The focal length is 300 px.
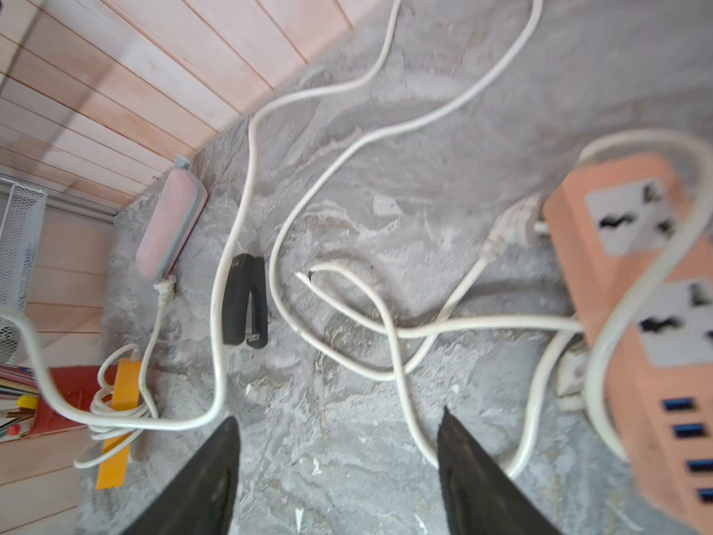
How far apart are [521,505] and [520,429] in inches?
7.01

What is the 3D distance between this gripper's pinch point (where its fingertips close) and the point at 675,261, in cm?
16.4

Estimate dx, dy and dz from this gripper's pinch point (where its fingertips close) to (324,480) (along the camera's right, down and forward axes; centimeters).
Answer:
(-2.6, 13.7, 18.6)

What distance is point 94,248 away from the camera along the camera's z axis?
0.68 meters

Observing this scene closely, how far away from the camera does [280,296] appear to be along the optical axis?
1.115 ft

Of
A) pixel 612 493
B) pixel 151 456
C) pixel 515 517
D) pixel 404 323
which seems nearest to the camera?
pixel 515 517

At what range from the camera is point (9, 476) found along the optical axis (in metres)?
0.51

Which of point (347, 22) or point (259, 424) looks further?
point (347, 22)

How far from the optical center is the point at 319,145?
0.36 metres

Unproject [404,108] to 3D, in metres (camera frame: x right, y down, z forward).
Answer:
(0.048, -0.152, 0.307)

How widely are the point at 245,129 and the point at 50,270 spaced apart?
55.2 cm

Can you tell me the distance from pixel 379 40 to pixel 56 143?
22.46 inches

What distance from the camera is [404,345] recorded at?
26.4 centimetres

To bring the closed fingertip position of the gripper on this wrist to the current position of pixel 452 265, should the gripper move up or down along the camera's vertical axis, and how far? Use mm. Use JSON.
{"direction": "up", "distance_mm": 51}

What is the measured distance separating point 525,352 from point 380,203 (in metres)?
0.17

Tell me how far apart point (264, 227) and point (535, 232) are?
0.30 metres

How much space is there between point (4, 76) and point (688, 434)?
74.6 cm

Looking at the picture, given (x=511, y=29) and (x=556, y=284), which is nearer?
(x=556, y=284)

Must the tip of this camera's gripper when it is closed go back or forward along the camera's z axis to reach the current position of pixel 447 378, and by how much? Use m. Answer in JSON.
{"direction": "forward", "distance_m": 0.146}

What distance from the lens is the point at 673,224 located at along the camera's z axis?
0.15 metres

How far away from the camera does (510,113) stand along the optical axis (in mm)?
252

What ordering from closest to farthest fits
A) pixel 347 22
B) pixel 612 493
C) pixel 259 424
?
1. pixel 612 493
2. pixel 259 424
3. pixel 347 22

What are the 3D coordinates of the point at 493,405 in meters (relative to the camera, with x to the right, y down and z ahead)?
(0.099, 0.093, 0.222)

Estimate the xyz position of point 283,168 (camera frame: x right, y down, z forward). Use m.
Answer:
(-0.099, -0.123, 0.390)

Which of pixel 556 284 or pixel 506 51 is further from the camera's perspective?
pixel 506 51

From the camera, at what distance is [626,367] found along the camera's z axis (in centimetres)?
15.0

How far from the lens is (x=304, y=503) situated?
0.29 meters
